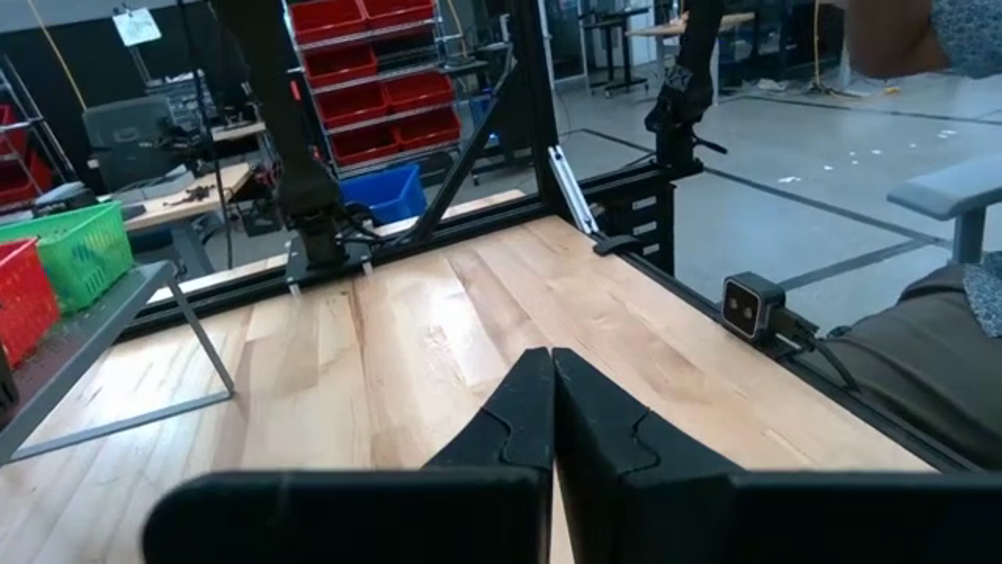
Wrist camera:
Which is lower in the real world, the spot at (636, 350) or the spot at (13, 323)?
spot at (636, 350)
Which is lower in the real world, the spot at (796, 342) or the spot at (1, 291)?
spot at (796, 342)
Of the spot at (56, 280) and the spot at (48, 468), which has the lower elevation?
spot at (48, 468)
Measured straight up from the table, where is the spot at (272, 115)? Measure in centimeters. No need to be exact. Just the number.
24
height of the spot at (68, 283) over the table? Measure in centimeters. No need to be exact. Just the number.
18
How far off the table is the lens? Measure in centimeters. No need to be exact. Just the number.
30
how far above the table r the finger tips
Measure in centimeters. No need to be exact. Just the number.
23
